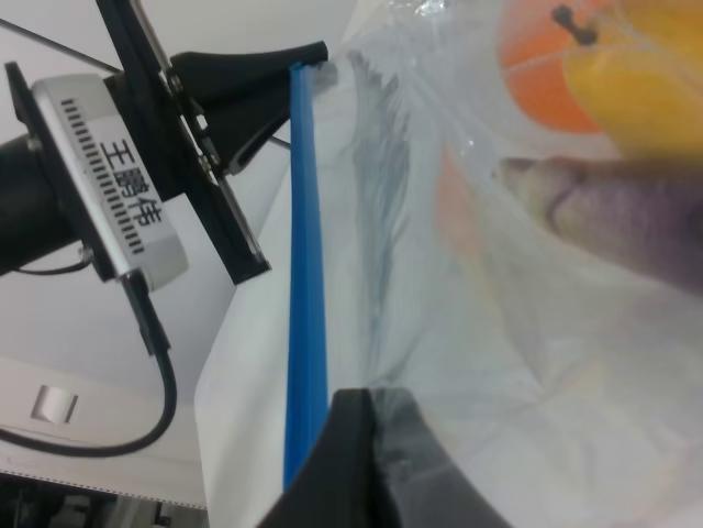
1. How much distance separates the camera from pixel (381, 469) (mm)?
92
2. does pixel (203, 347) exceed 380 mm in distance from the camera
Yes
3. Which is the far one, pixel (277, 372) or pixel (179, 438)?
pixel (179, 438)
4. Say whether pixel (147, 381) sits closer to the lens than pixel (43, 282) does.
No
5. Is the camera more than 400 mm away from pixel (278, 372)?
Yes
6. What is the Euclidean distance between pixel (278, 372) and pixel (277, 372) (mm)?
3
